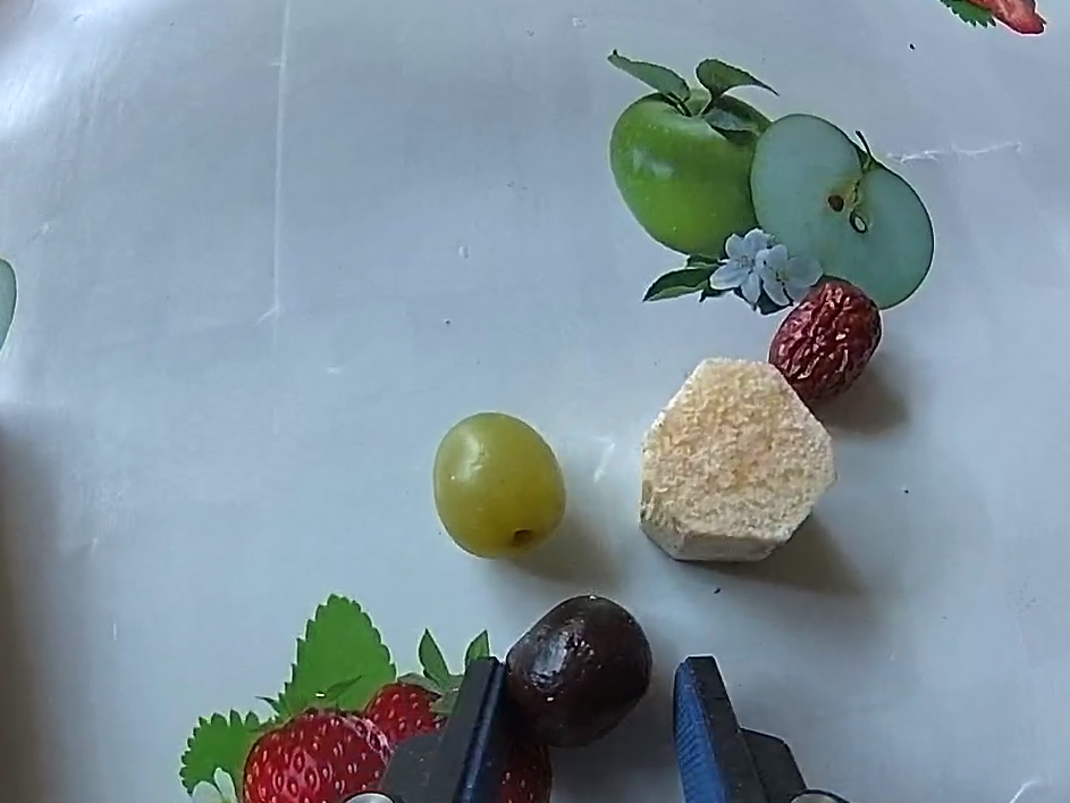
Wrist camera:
The straight-line distance between the dark round plum @ <576, 672> and the green grape @ <500, 498> is 1.3 inches.
To fit around the green grape @ <500, 498>, the fingers should spread 0.9 inches.
To grasp the dark round plum @ <576, 672>, the gripper must open about 1.0 inches.
From where the picture was taken, the green grape @ <500, 498> is about 4.8 inches away.
The dark round plum @ <576, 672> has a depth from the camera of 4.4 inches.
